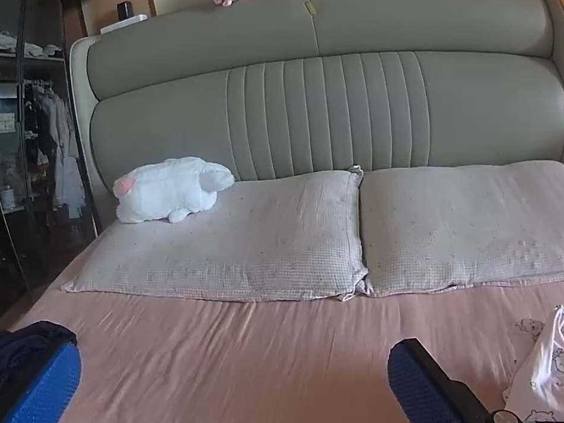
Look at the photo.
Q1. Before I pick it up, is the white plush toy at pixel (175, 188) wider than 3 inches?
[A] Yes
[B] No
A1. [A]

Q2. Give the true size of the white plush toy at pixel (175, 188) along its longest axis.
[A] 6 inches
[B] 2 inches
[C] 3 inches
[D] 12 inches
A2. [D]

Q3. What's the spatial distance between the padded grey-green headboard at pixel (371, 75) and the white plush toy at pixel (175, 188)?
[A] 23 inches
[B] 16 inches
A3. [A]

